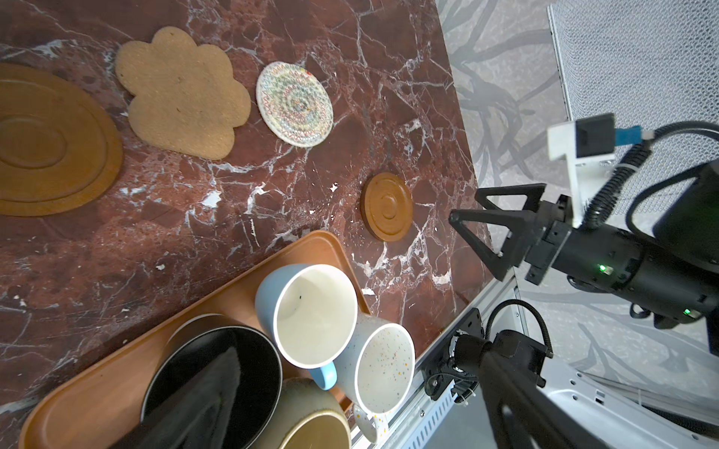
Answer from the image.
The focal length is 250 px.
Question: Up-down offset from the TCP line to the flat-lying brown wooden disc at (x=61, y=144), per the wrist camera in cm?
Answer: The tool-frame vertical offset from the gripper line to the flat-lying brown wooden disc at (x=61, y=144) comes out to 5.0 centimeters up.

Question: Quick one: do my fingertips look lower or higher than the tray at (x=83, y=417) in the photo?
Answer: In the photo, the fingertips appear higher than the tray at (x=83, y=417).

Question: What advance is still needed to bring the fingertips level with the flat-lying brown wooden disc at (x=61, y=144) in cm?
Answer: In the gripper's forward direction, the gap from the tips to the flat-lying brown wooden disc at (x=61, y=144) measures 15.4 centimeters.

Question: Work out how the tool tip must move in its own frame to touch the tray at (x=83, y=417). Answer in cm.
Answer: Using the gripper's own axes, the move from the fingertips to the tray at (x=83, y=417) is 22.4 centimeters left, 13.7 centimeters down and 6.0 centimeters forward.

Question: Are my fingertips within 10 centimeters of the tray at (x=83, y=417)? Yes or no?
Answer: No

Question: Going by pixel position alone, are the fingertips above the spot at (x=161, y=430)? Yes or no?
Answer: Yes.

